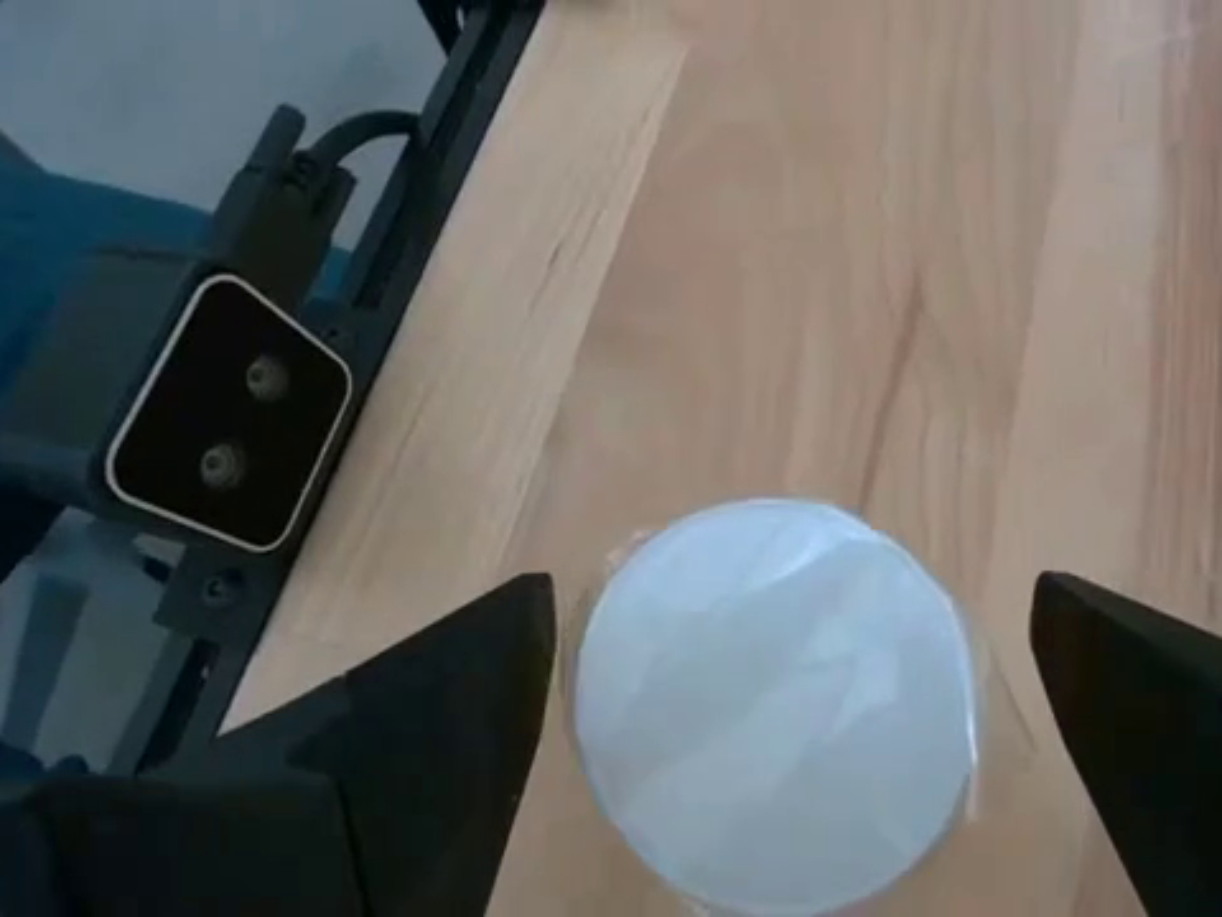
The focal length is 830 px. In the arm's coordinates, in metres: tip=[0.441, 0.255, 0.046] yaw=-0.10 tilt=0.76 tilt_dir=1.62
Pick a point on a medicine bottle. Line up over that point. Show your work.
Medicine bottle: pixel (780, 668)
Going straight down, the gripper lands at: (792, 599)
Offset right in the image ≈ -0.001 m
Offset up in the image ≈ -0.012 m
Image right, in the arm's axes = (cos(yaw), sin(yaw)) = (cos(-0.10), sin(-0.10)) = (0.995, -0.100)
Image up, in the arm's axes = (-sin(yaw), cos(yaw)) = (0.100, 0.995)
Move = offset right * image right + offset up * image up = -0.001 * (0.995, -0.100) + (-0.012) * (0.100, 0.995) = (-0.002, -0.012) m
Target = tip + move = (0.441, 0.255) + (-0.002, -0.012) = (0.439, 0.243) m
Distance to move = sqrt((-0.002)^2 + (-0.012)^2) = 0.012 m
Lined up already (within 0.02 m)? 0.012 < 0.02, so yes
